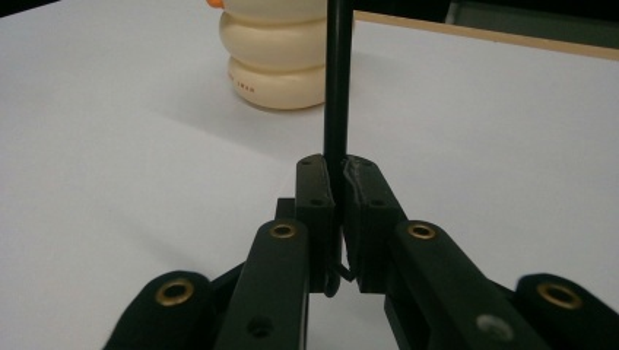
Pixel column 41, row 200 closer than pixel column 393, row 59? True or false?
true

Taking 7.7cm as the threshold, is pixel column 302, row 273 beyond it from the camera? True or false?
false

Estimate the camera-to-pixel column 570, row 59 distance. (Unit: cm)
30.1

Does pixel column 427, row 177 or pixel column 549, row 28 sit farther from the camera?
pixel column 549, row 28

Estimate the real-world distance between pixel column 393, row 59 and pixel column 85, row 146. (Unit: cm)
27.5

